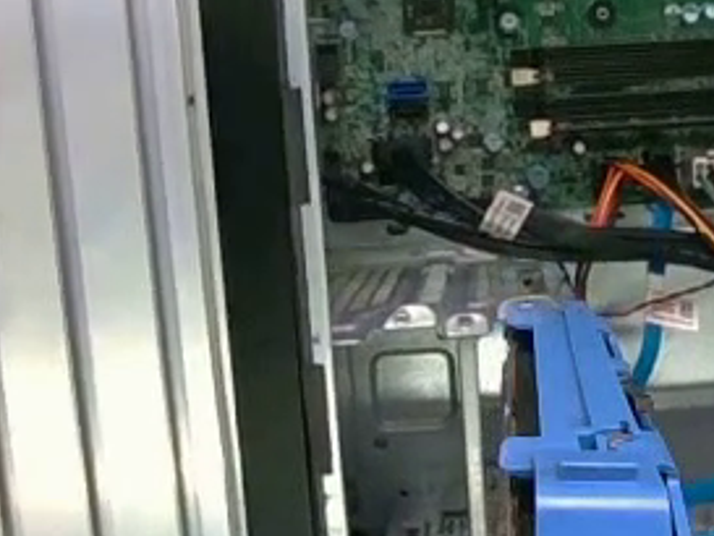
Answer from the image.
From where this photo was taken, how far away is point x=166, y=529? Measure in centimeters. Leave out the unit. -> 48.9
From where this photo was taken, how far away is point x=584, y=71? Measure in centimeters. Leave out the unit. -> 41.2
From where this photo was taken, how far away is point x=11, y=278? Measure in centimeters. Leave out the unit. -> 48.0
